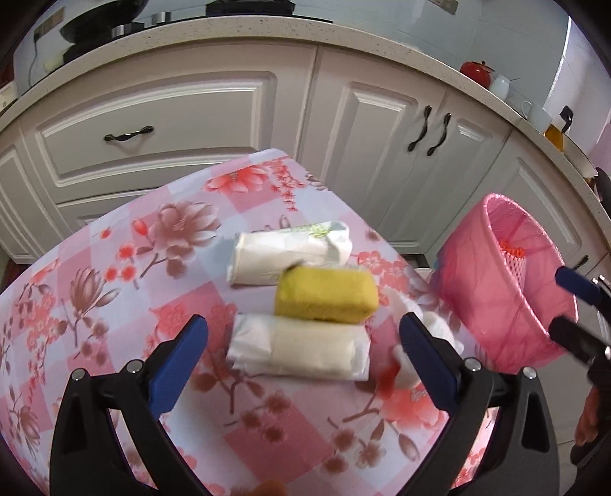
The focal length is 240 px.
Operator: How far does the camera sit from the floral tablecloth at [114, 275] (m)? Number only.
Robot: 0.168
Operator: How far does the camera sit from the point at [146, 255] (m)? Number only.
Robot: 0.187
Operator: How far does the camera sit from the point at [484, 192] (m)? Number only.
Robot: 0.576
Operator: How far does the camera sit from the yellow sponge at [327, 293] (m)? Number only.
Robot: 0.139
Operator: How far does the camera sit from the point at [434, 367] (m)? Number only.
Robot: 0.074
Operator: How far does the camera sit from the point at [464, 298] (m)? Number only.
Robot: 0.203
